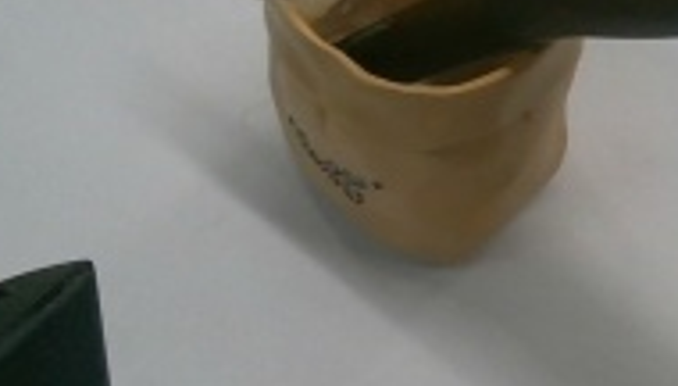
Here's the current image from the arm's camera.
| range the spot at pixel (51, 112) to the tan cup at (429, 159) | 15.6 cm |
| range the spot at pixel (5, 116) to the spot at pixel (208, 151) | 7.5 cm |
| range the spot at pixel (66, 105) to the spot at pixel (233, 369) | 11.8 cm |
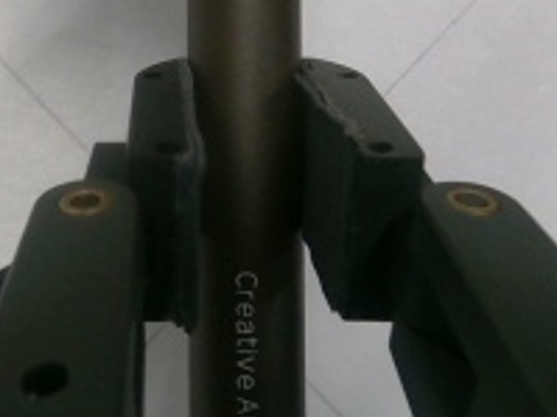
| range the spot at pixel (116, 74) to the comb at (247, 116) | 4.8 cm |
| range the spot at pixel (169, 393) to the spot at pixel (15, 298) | 7.4 cm |
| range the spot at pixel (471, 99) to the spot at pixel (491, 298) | 10.2 cm |
